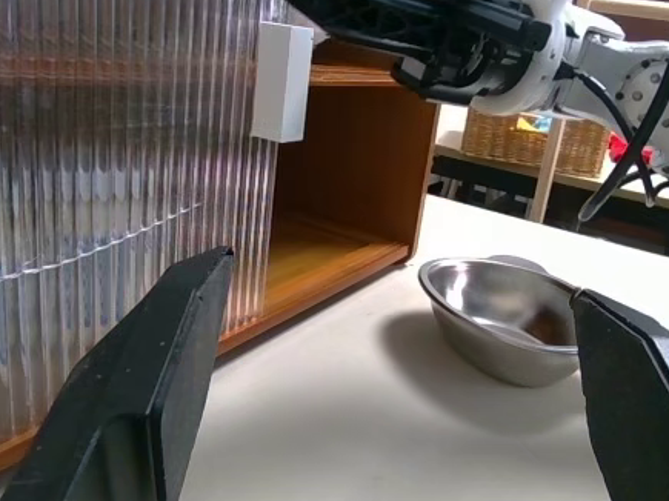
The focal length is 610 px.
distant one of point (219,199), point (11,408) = Point (219,199)
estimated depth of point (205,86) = 275 mm
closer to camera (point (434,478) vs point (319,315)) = Point (434,478)
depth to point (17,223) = 221 mm
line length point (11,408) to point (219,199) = 128 mm
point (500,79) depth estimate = 279 mm
